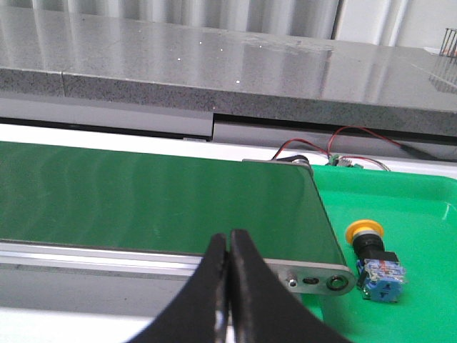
The remaining forward travel before the fingers are even with the green tray at (421,215) is 10.9 in.
For the fingertips to be even with the green belt at (158,204), the arm must advance 7.2 in.
For alignment with the green belt at (158,204), the direction of travel is left.
The left/right displacement of the green tray at (421,215) relative to the tool tip is 9.2 in to the right.
